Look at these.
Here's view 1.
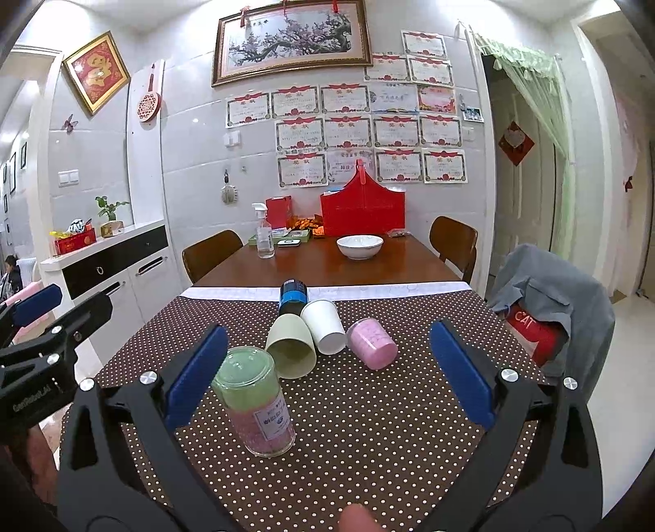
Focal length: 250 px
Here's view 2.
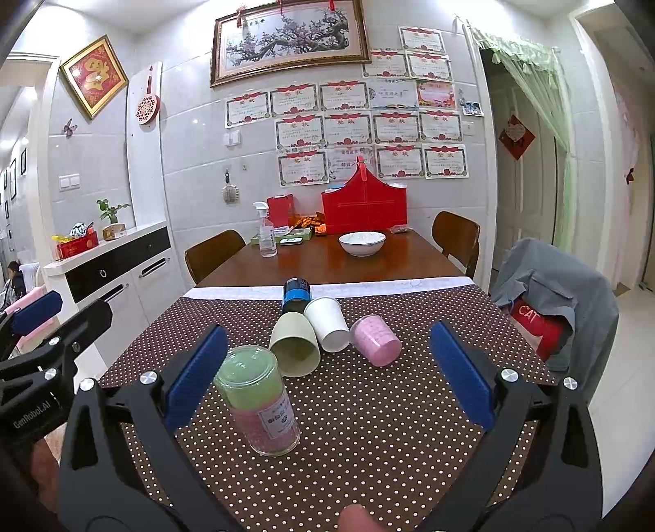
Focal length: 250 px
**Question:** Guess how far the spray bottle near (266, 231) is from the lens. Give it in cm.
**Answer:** Roughly 95.9 centimetres.

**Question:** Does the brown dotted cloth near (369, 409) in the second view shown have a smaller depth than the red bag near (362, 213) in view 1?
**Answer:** Yes.

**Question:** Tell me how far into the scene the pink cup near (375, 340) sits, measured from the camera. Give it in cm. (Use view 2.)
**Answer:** Roughly 35.6 centimetres.

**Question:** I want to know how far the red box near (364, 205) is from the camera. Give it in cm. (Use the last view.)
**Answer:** Roughly 117.5 centimetres.

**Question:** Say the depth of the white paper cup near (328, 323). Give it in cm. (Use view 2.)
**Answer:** Roughly 40.9 centimetres.

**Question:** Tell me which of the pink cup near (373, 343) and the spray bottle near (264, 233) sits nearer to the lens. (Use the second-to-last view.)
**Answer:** The pink cup.

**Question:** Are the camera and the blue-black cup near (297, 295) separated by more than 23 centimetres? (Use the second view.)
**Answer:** Yes.

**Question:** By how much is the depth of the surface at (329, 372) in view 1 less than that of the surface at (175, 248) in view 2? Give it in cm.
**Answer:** 115.4 centimetres.

